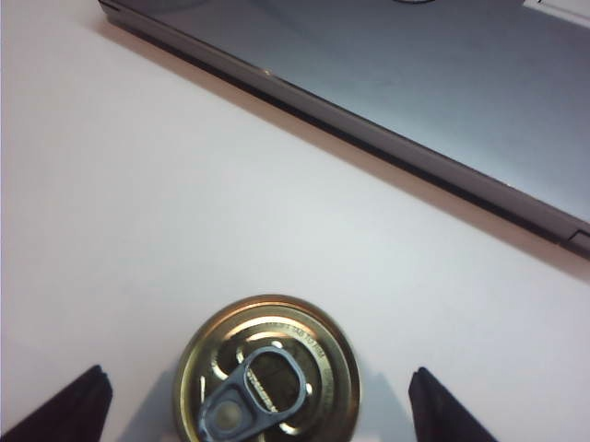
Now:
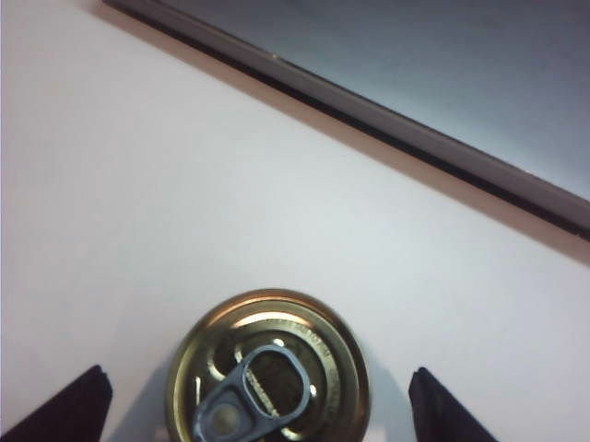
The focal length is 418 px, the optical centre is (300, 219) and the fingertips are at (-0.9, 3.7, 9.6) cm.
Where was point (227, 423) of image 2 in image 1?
[229, 418]
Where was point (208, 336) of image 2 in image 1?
[212, 339]
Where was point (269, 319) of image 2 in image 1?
[268, 322]
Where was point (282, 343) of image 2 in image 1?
[280, 345]
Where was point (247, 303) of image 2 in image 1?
[248, 308]
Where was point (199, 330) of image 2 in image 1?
[203, 333]
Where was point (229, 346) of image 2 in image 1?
[231, 348]
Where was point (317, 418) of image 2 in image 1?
[313, 414]
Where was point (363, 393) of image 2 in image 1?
[355, 390]
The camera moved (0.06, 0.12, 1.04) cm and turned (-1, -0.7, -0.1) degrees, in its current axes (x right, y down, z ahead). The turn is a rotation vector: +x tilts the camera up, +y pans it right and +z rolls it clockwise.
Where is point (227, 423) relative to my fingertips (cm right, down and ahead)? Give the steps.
Match in image 1: (229, 418)
Lens distortion: small
Corrected for the turn = (229, 418) rotated by (1, 0.7, 0.1) degrees = (234, 409)
Parallax in y = 409 - 423 = -14 px
Pixels from centre = 409 - 219 = 190 px
Depth = (focal length · move down - pixels from centre · move ahead) / parallax = (418 · 0.12 - 190 · 1.04) / (-14) = (50.16 - 197.6) / (-14) = -147.44 / (-14) = 10.5 cm
Right of the camera = (x - centre x) · depth / focal length = (227 - 300) · 10.5 / 418 = -1.8 cm
Down from the camera = (y - centre y) · depth / focal length = (423 - 219) · 10.5 / 418 = 5.1 cm
Offset = (right, down, depth) - fingertips = (-1.8, 5.1, 10.5) - (-0.9, 3.7, 9.6) = (-0.9, 1.4, 0.9) cm
Between the fingers? maybe
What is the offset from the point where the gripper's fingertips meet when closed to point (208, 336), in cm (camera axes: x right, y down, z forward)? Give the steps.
Match in image 1: (212, 339)
Lens distortion: small, but the point shifts too little to triangulate reliably
Depth ≈ 12.1 cm
Right of the camera = (x - centre x) · depth / focal length = (208 - 300) · 12.1 / 418 = -2.7 cm
Down from the camera = (y - centre y) · depth / focal length = (336 - 219) · 12.1 / 418 = 3.4 cm
Offset = (right, down, depth) - fingertips = (-2.7, 3.4, 12.1) - (-0.9, 3.7, 9.6) = (-1.8, -0.3, 2.5) cm
Between the fingers? no
